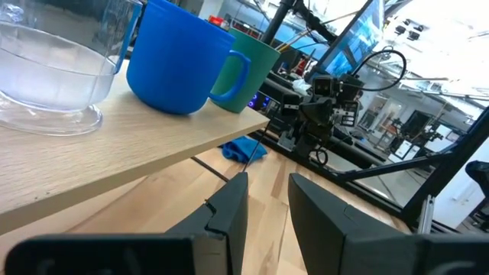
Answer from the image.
Question: How far is it from the fingertips to the blue mug? Measure in inches. Tell me briefly.
Answer: Distance is 6 in.

Question: How far is it from the fingertips to the green cup? Measure in inches. Tell me briefly.
Answer: Distance is 10 in.

